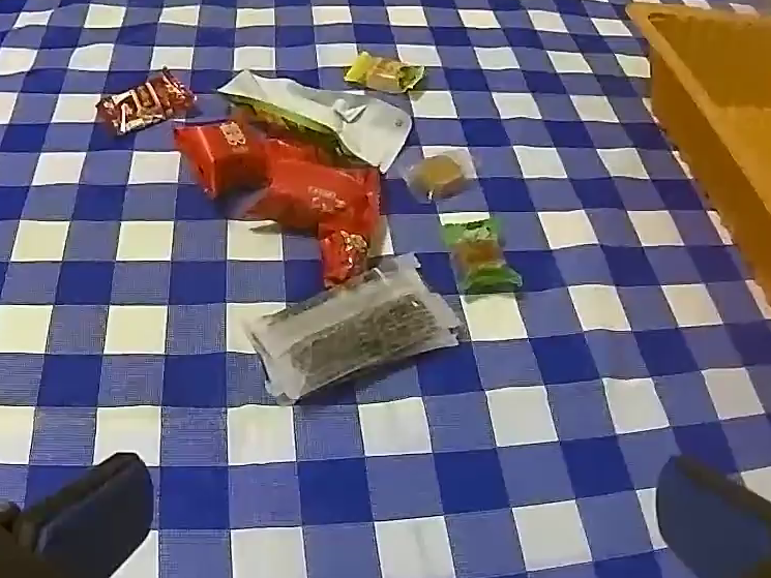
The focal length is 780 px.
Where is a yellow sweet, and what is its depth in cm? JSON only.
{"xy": [386, 74], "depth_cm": 46.8}
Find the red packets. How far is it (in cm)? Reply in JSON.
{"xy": [314, 193], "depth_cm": 36.8}
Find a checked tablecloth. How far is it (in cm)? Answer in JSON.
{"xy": [12, 240], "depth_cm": 35.2}
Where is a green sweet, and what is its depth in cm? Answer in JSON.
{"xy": [479, 255], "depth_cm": 37.1}
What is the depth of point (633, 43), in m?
0.56
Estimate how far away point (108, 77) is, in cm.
45.0
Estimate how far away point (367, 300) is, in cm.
33.4
